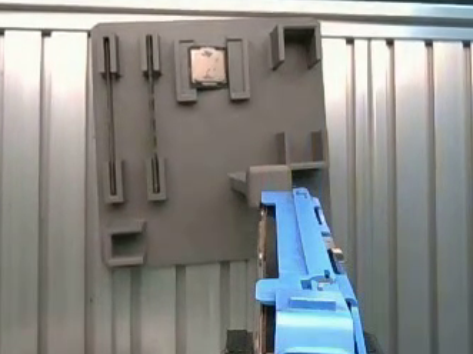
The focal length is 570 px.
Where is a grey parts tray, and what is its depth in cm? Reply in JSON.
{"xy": [210, 104], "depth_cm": 50.9}
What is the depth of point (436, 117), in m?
0.554
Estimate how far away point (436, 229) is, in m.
0.548
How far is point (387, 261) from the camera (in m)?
0.538
